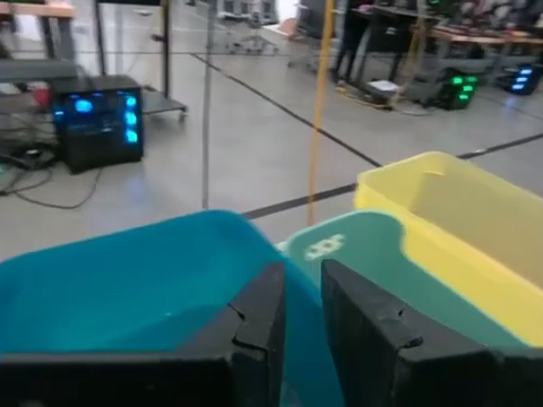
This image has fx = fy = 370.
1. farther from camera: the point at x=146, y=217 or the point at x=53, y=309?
the point at x=146, y=217
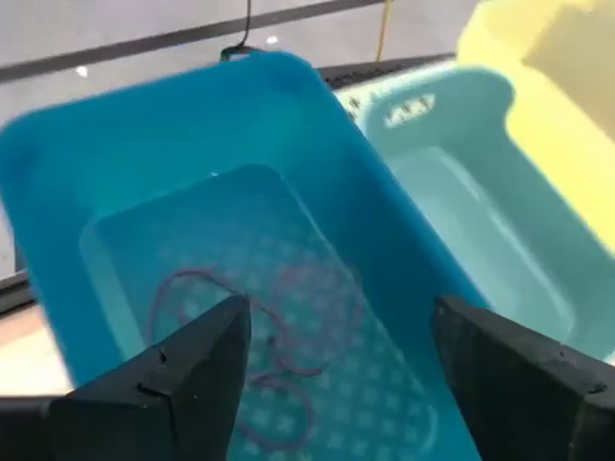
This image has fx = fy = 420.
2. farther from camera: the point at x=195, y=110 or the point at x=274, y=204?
the point at x=274, y=204
